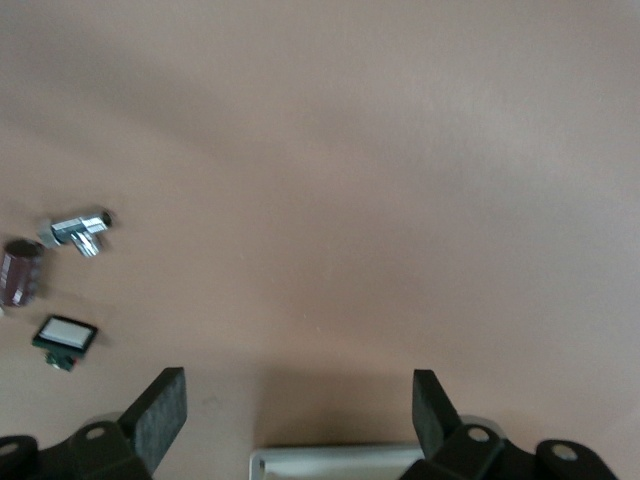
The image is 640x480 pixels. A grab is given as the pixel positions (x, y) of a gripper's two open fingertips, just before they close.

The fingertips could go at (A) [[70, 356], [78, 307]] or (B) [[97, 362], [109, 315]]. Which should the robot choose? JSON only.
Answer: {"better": "A", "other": "slips"}

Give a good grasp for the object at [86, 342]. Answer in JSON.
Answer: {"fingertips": [[29, 325], [106, 341]]}

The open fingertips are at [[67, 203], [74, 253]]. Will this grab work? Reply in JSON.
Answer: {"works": true}

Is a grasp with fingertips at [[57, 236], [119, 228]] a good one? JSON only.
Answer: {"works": false, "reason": "finger_hits_object"}

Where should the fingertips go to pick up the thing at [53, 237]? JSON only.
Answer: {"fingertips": [[62, 206], [93, 261]]}

